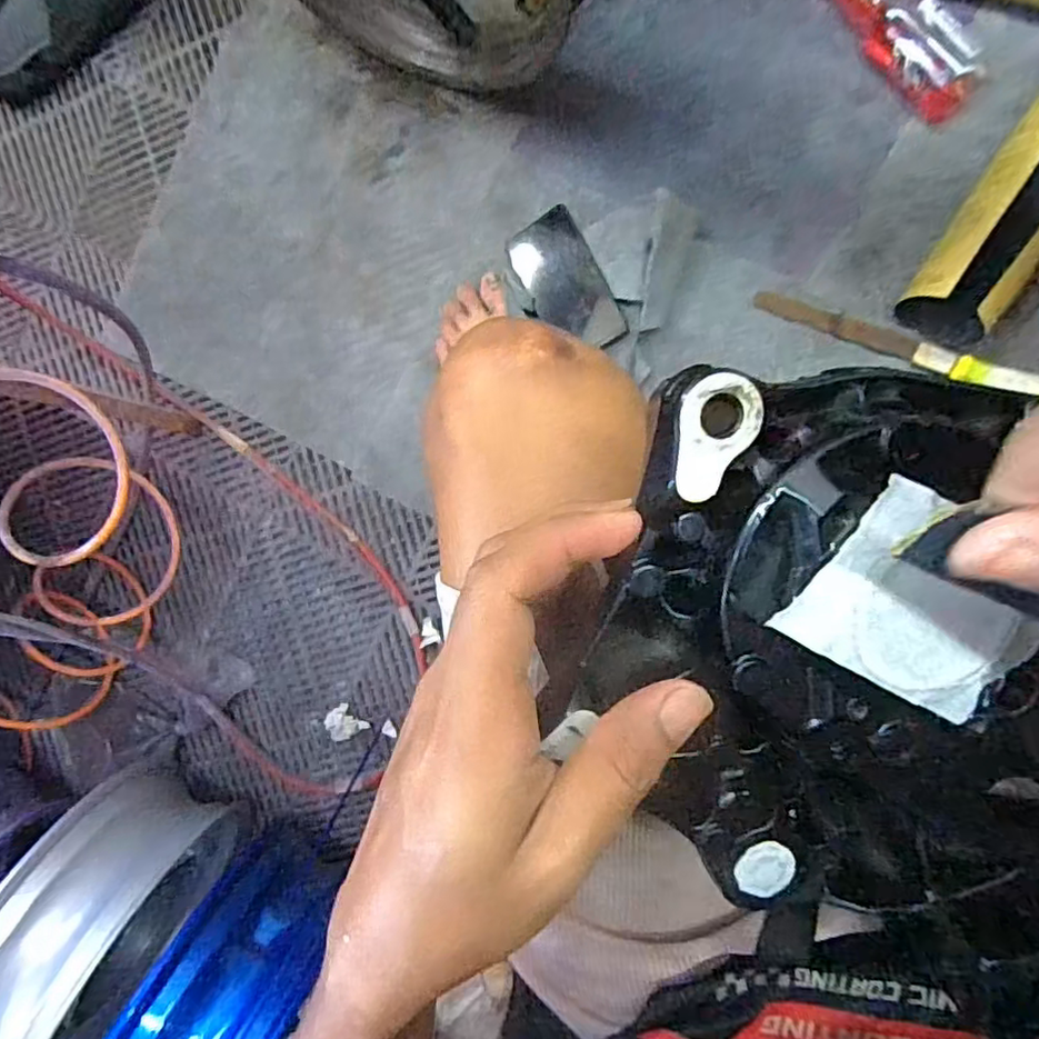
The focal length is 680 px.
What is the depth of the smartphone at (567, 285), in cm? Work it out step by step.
Edge pixels: (539, 217), (604, 348)
Real size across the view: about 15.6 cm
Size in the image = sqrt((604 - 539)^2 + (348 - 217)^2) = 146 px
Depth = focal length * real size / size in the image = 680 * 15.6 / 146 = 72.7 cm
